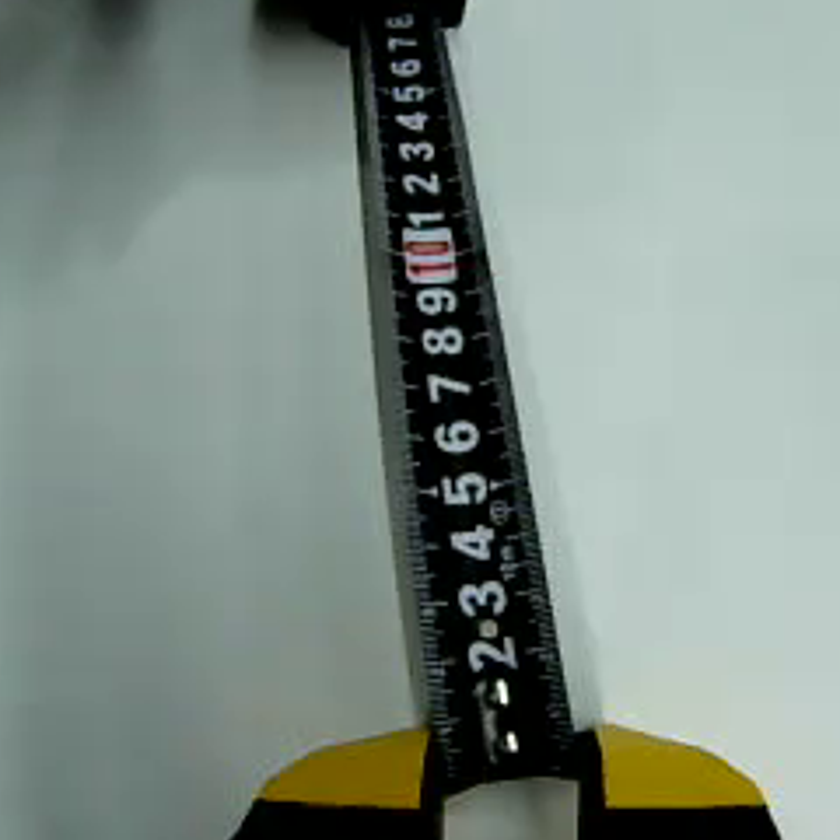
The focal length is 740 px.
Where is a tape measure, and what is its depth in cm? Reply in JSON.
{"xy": [470, 547], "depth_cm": 11.9}
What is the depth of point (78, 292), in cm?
17.2
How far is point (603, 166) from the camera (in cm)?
17.6
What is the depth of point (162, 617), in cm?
13.9
